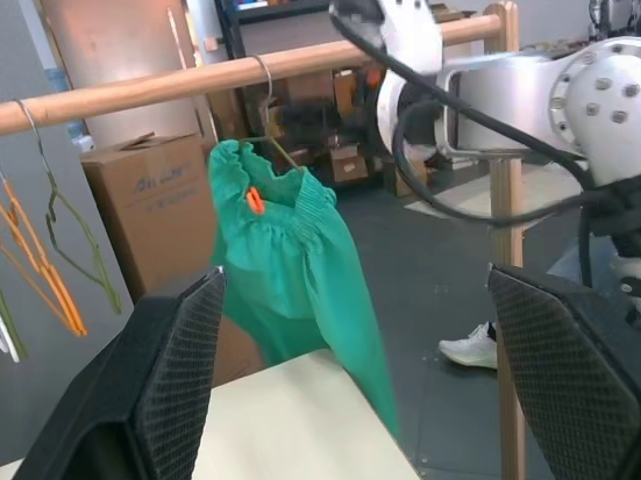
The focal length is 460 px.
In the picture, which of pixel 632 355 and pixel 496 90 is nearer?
pixel 632 355

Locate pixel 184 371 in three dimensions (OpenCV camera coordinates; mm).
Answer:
(-23, 22, 77)

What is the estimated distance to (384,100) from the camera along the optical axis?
0.920 feet

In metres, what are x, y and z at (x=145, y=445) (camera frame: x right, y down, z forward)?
(-0.024, 0.028, 0.062)

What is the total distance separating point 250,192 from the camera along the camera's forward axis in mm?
536

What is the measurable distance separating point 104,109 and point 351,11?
0.306 metres

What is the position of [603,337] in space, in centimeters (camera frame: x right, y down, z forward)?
(4.3, 1.5, 6.8)

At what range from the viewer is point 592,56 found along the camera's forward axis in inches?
9.24

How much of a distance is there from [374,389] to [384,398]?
0.048ft

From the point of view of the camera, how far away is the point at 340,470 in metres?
0.370

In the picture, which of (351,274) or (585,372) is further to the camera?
(351,274)

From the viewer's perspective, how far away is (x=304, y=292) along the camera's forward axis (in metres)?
0.504

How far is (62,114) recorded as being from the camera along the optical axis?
44.1 centimetres

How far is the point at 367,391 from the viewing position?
46.9 cm

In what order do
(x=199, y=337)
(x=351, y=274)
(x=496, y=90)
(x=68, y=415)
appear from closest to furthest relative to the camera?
1. (x=68, y=415)
2. (x=199, y=337)
3. (x=496, y=90)
4. (x=351, y=274)

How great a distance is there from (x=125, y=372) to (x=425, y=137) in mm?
252

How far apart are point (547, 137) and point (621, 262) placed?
0.084m

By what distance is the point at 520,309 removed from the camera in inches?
3.61

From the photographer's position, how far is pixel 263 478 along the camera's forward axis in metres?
0.375

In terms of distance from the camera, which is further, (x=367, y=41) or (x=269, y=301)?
(x=269, y=301)

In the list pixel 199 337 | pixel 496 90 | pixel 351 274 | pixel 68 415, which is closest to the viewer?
pixel 68 415

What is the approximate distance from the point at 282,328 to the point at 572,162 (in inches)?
14.83

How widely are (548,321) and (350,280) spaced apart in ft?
1.306
